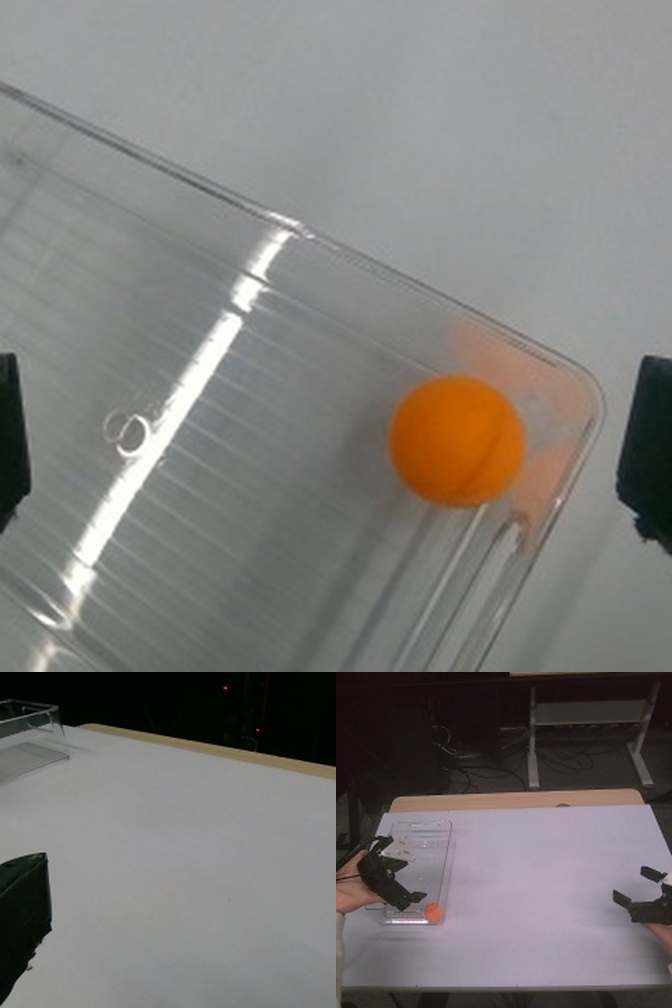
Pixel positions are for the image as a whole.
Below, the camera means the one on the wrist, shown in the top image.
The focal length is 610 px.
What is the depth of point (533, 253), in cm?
22.5
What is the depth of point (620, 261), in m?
0.218
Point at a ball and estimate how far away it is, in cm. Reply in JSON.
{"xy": [458, 437], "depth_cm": 17.6}
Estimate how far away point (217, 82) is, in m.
0.271
